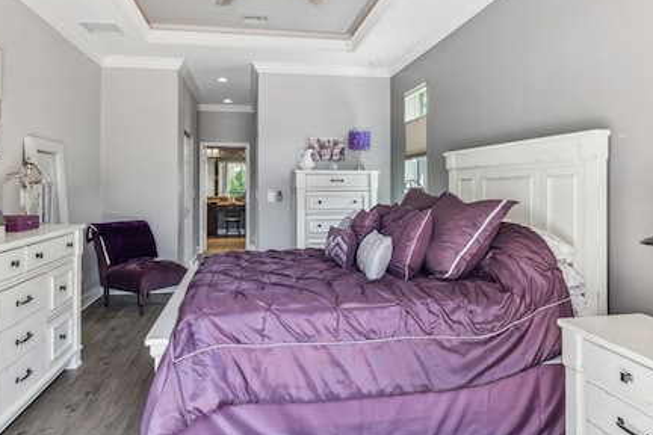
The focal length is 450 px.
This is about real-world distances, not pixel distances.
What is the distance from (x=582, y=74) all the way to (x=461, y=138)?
4.60 ft

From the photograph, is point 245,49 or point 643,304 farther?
point 245,49

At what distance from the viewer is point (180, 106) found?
5404mm

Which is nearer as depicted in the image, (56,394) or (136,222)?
(56,394)

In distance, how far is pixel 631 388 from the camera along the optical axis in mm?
1637

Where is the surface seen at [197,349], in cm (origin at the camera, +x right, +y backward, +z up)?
(-53, -191, -54)

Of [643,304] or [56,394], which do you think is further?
[56,394]

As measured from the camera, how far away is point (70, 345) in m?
3.04

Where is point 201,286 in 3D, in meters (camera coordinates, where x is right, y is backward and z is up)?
(-0.65, -2.36, -0.35)

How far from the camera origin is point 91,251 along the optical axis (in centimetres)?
482

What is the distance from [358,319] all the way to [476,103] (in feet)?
7.53

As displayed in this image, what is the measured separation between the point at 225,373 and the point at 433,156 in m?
3.13

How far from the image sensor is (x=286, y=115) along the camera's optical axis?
5.31m

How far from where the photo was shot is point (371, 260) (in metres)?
2.51

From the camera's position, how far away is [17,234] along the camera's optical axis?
256 cm

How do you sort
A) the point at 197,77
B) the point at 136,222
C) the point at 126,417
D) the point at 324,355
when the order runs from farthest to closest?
the point at 197,77
the point at 136,222
the point at 126,417
the point at 324,355

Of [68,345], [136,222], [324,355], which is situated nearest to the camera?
[324,355]

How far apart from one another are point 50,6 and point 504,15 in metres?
3.50

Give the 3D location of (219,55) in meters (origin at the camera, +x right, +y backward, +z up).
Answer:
(-1.18, -4.84, 1.79)

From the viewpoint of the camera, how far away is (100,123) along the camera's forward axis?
4991 mm

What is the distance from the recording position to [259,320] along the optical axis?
1973 millimetres

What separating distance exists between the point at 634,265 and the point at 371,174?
10.2 feet

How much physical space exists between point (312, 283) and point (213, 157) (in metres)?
10.9
